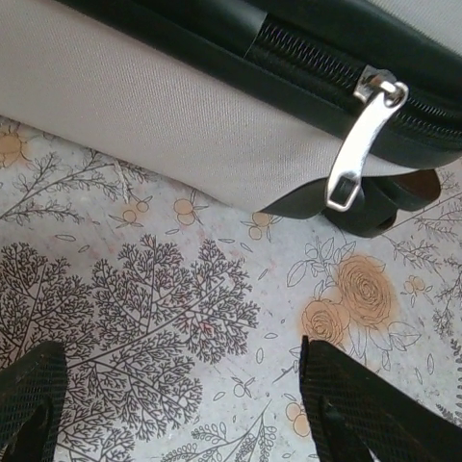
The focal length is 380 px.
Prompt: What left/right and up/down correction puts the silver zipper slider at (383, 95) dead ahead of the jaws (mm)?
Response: 56mm to the right, then 59mm up.

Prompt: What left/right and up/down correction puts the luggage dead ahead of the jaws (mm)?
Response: 27mm to the right, then 54mm up.

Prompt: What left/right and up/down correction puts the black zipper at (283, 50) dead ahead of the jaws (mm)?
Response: 27mm to the right, then 71mm up.

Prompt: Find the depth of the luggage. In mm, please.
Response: 121mm.

